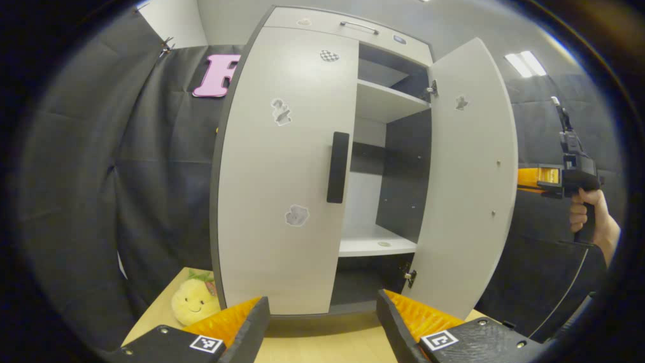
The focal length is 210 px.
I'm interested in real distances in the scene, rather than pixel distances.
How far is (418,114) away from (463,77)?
0.700 feet

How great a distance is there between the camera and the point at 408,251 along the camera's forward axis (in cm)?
50.3

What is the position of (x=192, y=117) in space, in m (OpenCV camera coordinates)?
(-0.628, -0.369, 0.805)

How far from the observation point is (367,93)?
1.605ft

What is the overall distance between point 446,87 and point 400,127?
24.1 cm

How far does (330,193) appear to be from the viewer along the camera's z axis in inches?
15.16

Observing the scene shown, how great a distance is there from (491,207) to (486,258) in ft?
0.39

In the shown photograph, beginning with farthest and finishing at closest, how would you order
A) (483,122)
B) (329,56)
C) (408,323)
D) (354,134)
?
(354,134)
(329,56)
(483,122)
(408,323)

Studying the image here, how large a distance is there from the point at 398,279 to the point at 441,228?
280 mm

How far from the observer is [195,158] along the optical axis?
0.81 meters

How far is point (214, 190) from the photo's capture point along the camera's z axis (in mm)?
364

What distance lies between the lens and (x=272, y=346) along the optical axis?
39.0cm

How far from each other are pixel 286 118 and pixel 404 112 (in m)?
0.38

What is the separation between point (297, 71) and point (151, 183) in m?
0.86

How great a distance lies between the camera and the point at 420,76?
501mm

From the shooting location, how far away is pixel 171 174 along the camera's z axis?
2.511 feet

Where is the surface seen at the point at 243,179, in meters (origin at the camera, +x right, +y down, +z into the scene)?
(-0.154, -0.005, 0.378)

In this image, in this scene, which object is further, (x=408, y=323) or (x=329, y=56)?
(x=329, y=56)

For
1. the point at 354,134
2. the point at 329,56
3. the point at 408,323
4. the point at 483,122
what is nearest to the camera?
the point at 408,323

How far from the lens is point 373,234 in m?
0.61

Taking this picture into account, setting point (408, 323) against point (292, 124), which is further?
point (292, 124)

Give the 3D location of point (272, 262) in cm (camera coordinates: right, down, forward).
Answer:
(-11.2, 20.3, 40.9)

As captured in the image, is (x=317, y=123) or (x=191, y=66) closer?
(x=317, y=123)
